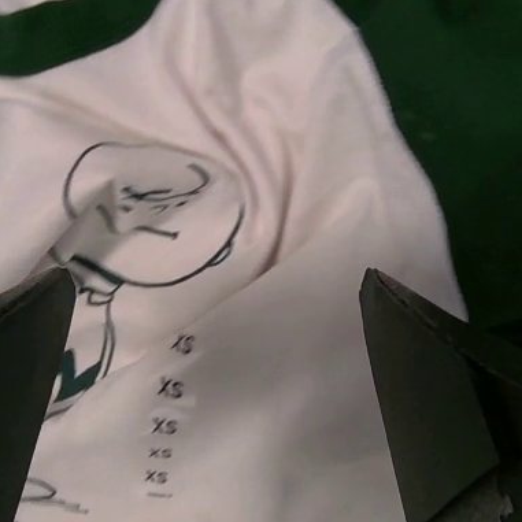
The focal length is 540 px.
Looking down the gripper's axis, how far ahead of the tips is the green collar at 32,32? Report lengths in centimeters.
12 cm.
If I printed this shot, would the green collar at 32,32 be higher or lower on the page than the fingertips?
The green collar at 32,32 is higher in the shot.
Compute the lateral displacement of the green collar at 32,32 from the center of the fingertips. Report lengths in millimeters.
81 mm left to line up with the green collar at 32,32.
